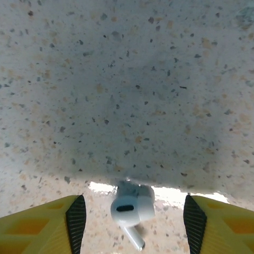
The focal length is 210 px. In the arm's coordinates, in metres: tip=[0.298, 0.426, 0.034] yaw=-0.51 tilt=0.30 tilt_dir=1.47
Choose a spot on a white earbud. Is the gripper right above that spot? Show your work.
White earbud: pixel (132, 208)
Spot straight below the gripper: (138, 188)
Offset right in the picture: about -0.003 m
Offset up in the picture: about -0.007 m
Picture right, in the arm's axes = (cos(yaw), sin(yaw)) = (cos(-0.51), sin(-0.51)) = (0.873, -0.488)
Picture up, in the arm's axes = (-sin(yaw), cos(yaw)) = (0.488, 0.873)
Move = offset right * picture right + offset up * picture up = -0.003 * (0.873, -0.488) + (-0.007) * (0.488, 0.873) = (-0.006, -0.005) m
Target = tip + move = (0.298, 0.426) + (-0.006, -0.005) = (0.292, 0.421) m
Distance to move = sqrt((-0.006)^2 + (-0.005)^2) = 0.008 m
Lined up (within 0.02 m)? 0.008 < 0.02, so yes
